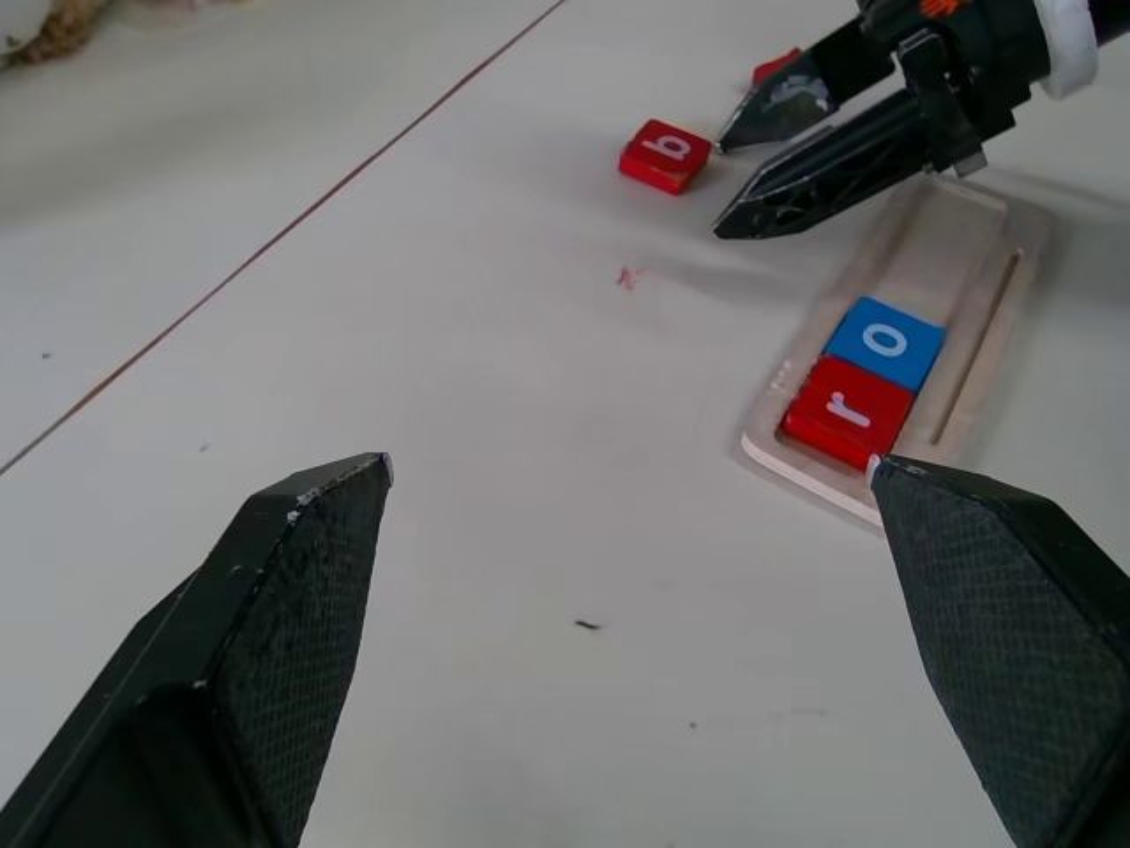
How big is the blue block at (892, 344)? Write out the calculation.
Actual size ≈ 3.2 cm
Edges: (843, 323), (933, 362)
Size in pixels = √((933 − 843)² + (362 − 323)²) = 98 px
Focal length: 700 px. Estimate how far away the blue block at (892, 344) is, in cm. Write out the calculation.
Depth = focal length × actual size / size in pixels = 700 × 3.2 / 98 = 22.9 cm
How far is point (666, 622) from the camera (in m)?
0.183
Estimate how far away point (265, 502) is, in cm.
7.5
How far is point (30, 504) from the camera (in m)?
0.196
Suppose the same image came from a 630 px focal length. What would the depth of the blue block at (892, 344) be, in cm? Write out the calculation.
Depth = focal length × actual size / size in pixels = 630 × 3.2 / 98 = 20.6 cm
